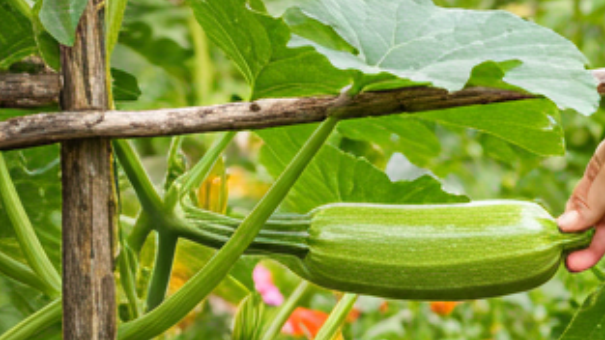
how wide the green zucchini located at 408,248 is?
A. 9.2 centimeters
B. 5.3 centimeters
B.
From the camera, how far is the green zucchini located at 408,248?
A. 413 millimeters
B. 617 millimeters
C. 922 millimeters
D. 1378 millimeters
C.
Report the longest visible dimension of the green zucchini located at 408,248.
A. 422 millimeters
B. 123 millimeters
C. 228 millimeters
C.
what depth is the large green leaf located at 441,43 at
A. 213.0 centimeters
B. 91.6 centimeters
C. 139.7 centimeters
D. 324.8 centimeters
B.
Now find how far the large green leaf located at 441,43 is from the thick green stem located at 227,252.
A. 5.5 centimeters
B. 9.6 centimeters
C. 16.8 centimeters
C.
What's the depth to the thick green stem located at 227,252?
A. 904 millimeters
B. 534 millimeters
A.
